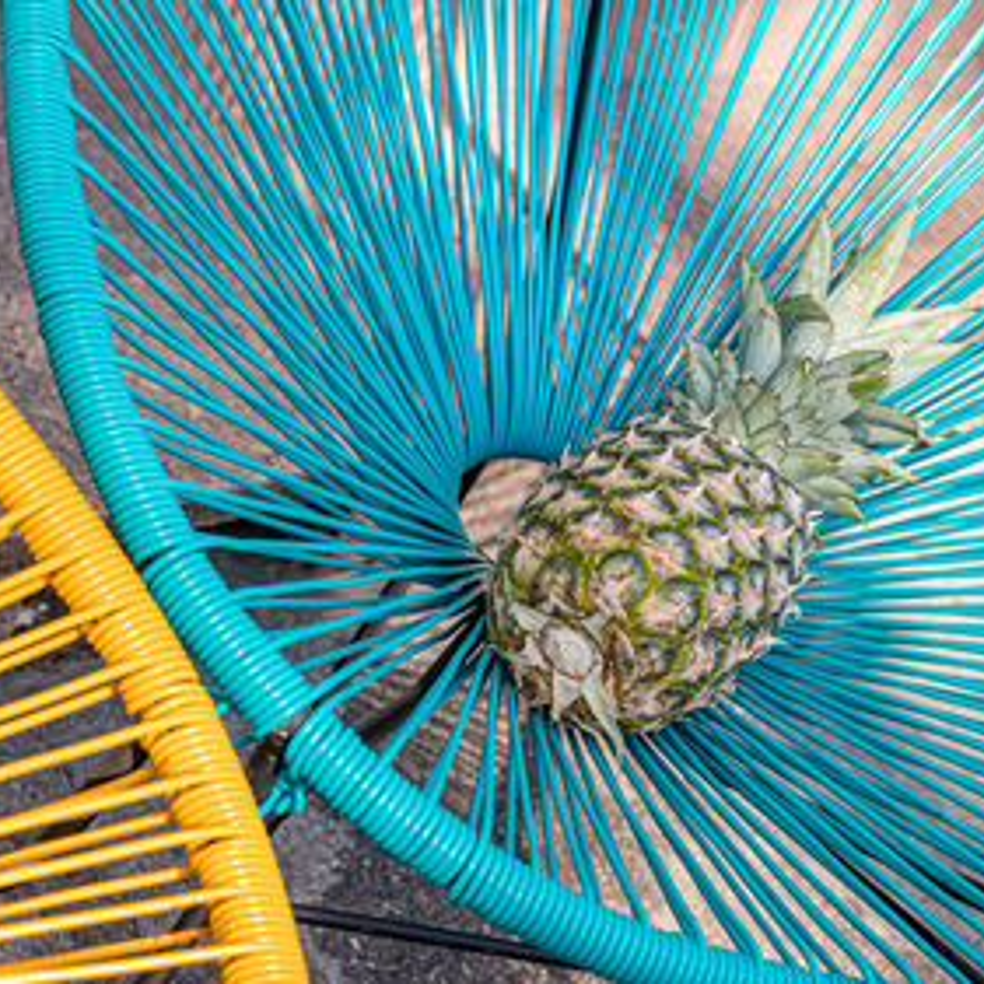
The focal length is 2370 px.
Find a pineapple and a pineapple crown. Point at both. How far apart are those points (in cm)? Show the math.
Pineapple: at (712, 502), depth ~ 97.9 cm
Pineapple crown: at (821, 369), depth ~ 101.8 cm
Offset across the image ~ 7.8 cm
Depth offset = 101.8 - 97.9 = 3.9 cm
Straight-line distance = sqrt(offset across the image**2 + depth offset**2) = sqrt(7.8**2 + 3.9**2) = 8.7 cm
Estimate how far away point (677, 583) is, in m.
0.963
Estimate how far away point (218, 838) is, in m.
0.838
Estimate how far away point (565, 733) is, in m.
1.006
